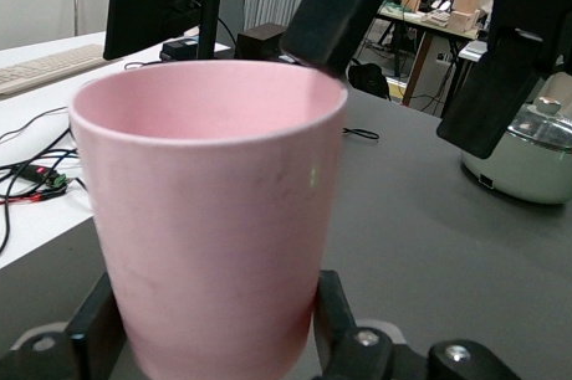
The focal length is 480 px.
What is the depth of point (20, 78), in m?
1.079
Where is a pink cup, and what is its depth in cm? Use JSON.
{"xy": [210, 158], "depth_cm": 9.1}
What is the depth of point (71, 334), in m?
0.120
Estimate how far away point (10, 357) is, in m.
0.115
